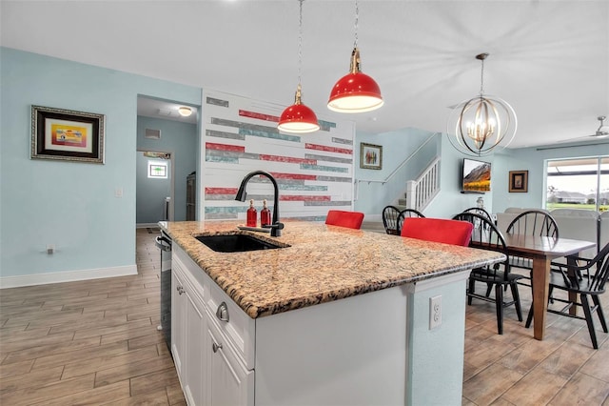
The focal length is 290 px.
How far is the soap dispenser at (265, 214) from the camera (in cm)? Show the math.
Endpoints: (265, 199), (265, 226)
Real size ≈ 18.7 cm
Size in the image = 226 − 199 = 27 px
Distance = focal length × real size / size in the image = 290 × 18.7 / 27 = 200.9 cm
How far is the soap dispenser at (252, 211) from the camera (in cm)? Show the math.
Endpoints: (252, 199), (251, 227)
Real size ≈ 19.2 cm
Size in the image = √((252 − 251)² + (227 − 199)²) = 28 px
Distance = focal length × real size / size in the image = 290 × 19.2 / 28 = 198.9 cm
